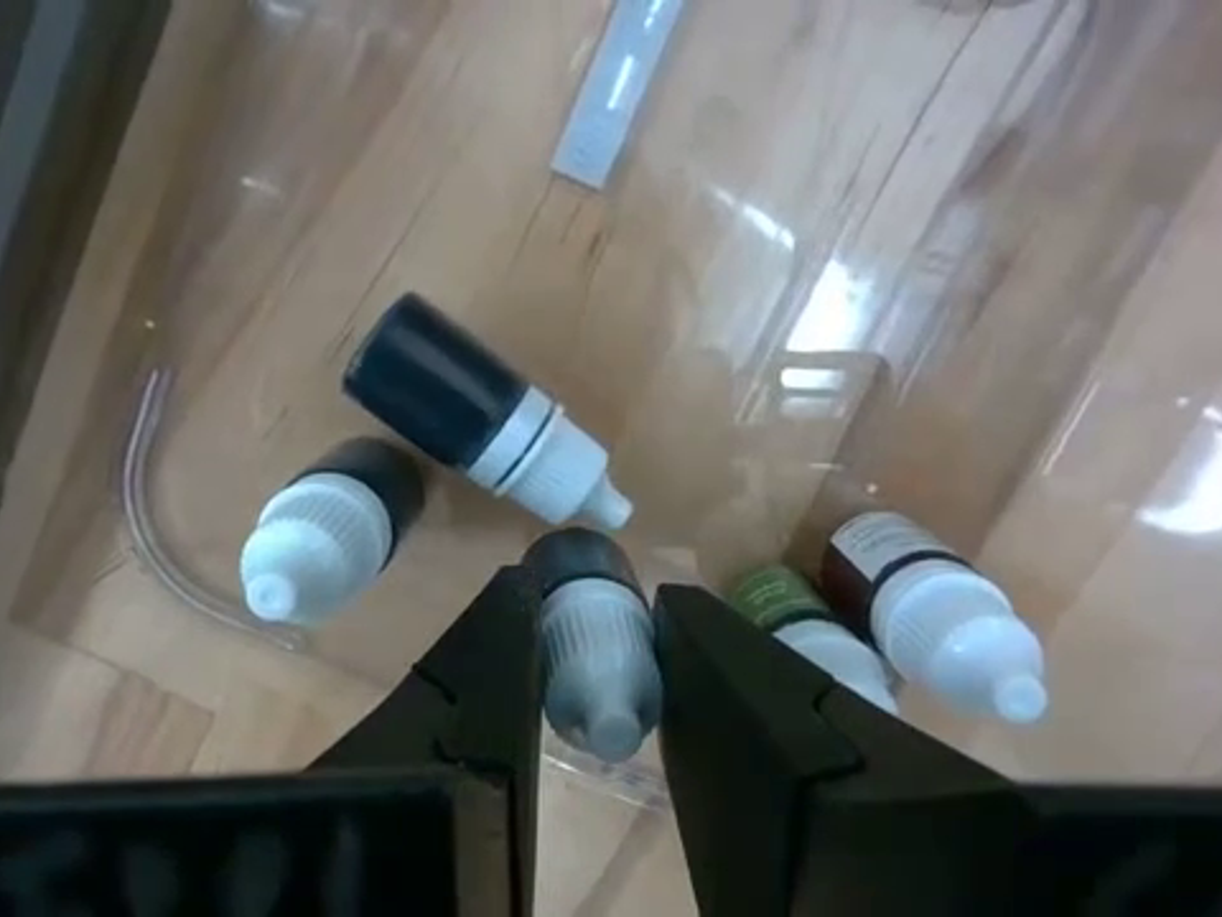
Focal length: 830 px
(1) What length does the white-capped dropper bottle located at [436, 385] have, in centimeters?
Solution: 4.9
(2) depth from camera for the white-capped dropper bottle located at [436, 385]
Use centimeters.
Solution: 11.9
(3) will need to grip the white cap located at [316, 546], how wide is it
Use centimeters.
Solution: 1.7
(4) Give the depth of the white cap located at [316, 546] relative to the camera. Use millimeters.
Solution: 105
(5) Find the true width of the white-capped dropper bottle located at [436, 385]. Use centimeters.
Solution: 1.6
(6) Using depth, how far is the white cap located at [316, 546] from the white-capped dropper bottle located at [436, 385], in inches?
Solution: 1.2
